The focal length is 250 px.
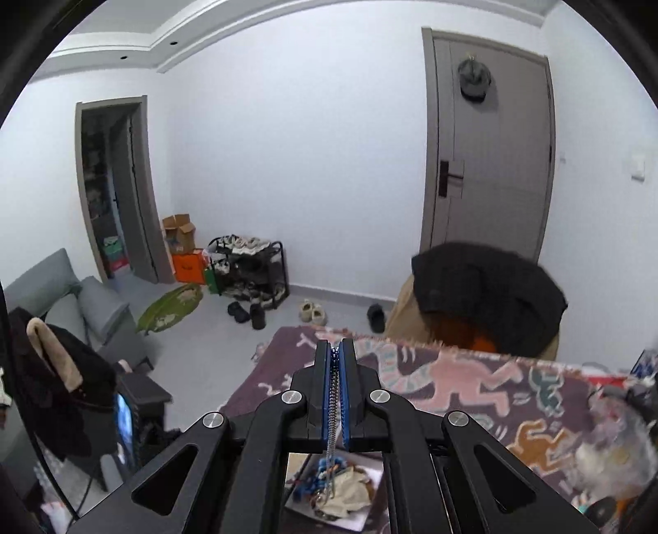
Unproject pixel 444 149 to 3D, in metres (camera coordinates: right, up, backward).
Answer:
(0.676, 0.806, -1.274)

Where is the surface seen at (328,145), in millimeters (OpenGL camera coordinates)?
(-31, 904, -1497)

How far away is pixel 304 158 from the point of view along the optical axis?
158.5cm

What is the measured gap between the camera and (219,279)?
6.868 feet

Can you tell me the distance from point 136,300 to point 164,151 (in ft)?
5.134

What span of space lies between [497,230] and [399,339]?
1.242 m

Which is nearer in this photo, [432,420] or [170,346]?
[432,420]

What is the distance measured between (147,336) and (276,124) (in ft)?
6.292

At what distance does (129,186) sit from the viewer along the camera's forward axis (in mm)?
1840

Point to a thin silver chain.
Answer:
[334,410]

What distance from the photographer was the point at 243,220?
6.462ft

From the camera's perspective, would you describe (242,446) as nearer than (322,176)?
Yes

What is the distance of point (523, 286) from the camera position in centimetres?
54.5

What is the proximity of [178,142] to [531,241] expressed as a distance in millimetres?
3019

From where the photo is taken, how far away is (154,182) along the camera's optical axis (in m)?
1.892

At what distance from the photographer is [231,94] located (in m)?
1.449

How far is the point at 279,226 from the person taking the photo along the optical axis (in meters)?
1.889

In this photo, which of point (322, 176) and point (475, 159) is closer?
point (475, 159)
